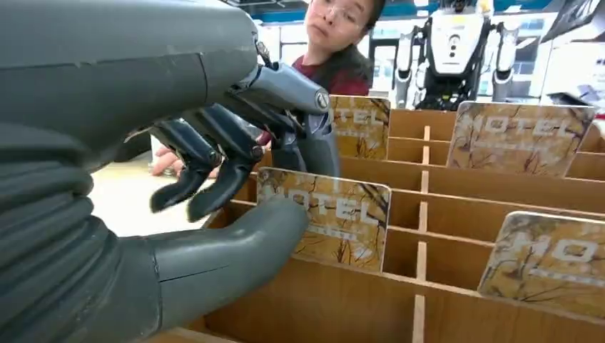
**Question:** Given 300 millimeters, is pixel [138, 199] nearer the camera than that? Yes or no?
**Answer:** No

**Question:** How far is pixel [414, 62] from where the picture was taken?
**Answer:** About 1999 millimeters.

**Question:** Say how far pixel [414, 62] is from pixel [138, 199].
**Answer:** I get 1978 millimeters.

